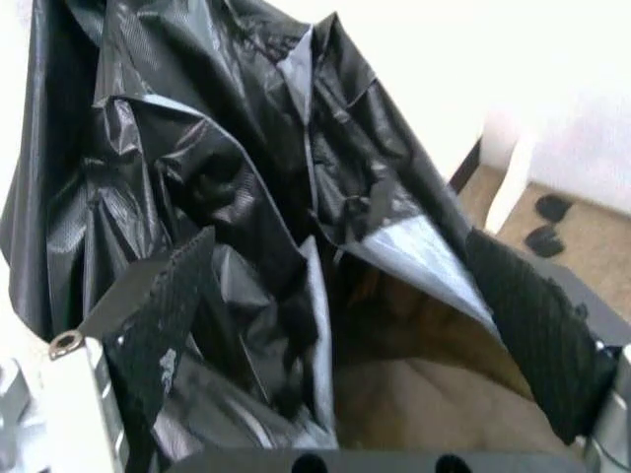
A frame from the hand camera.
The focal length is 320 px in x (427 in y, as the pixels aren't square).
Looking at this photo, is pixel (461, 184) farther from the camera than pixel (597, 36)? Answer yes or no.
yes
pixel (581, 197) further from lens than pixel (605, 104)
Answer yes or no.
yes
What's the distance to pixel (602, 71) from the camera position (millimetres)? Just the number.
531
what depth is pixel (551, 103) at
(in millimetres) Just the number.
609
